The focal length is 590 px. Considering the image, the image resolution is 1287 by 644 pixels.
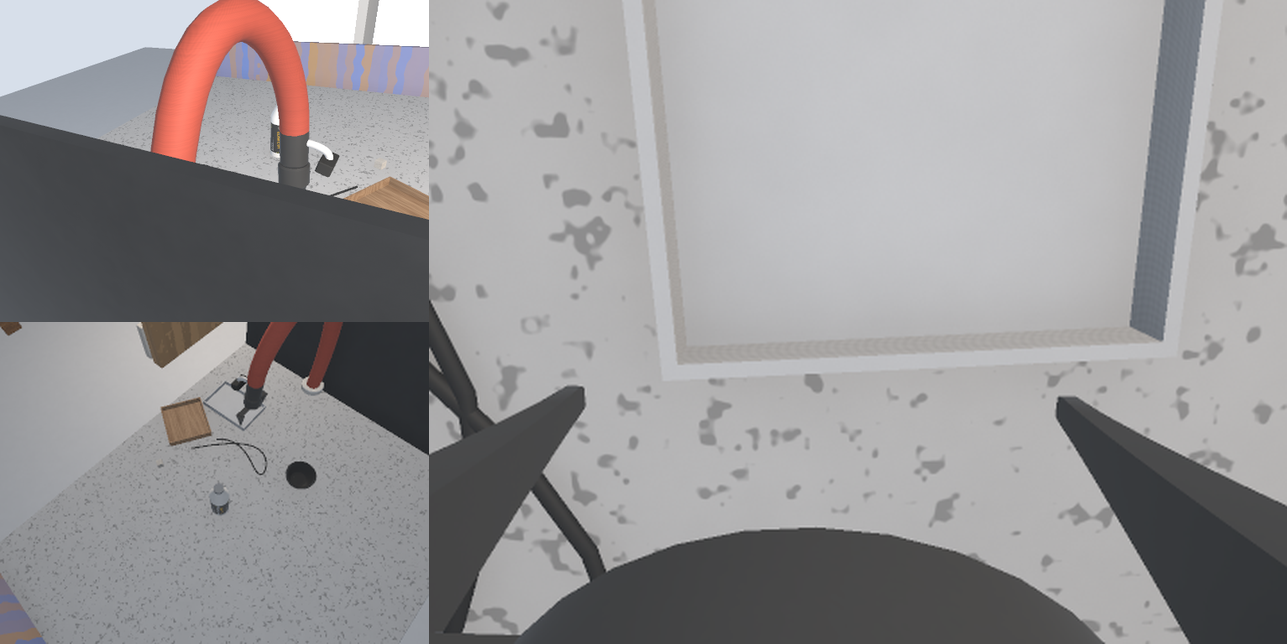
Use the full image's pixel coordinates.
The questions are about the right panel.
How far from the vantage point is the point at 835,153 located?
0.546 feet

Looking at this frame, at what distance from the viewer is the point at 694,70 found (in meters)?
0.16

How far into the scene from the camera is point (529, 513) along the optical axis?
186mm

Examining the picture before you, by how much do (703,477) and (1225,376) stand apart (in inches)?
6.77

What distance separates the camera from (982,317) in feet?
0.60

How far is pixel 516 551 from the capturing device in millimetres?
189

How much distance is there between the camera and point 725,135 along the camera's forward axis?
0.16 metres

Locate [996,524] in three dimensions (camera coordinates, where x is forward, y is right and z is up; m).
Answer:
(0.208, 0.047, -0.069)

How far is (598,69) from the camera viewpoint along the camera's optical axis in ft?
0.51

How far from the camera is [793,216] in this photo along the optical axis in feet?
0.56

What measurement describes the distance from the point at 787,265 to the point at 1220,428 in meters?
0.15

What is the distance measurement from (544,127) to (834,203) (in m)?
0.08

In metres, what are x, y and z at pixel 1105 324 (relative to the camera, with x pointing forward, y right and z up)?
(0.190, 0.075, -0.001)

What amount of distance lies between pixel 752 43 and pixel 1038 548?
18.5 cm

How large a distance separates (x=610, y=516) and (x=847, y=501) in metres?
0.08

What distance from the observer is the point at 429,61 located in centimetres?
15.0

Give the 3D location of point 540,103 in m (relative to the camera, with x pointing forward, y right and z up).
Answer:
(0.156, -0.087, 0.060)
